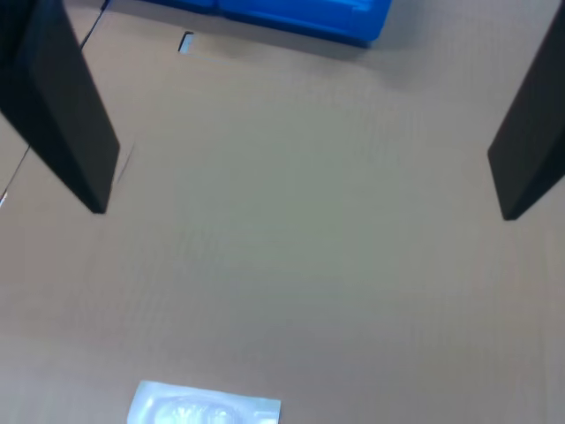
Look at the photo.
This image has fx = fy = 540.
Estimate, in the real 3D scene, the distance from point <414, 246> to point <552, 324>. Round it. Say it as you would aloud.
Four inches
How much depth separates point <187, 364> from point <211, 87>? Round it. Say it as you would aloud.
Five inches
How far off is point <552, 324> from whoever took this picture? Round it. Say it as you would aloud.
Fifteen inches
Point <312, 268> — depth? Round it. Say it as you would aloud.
Fifteen inches
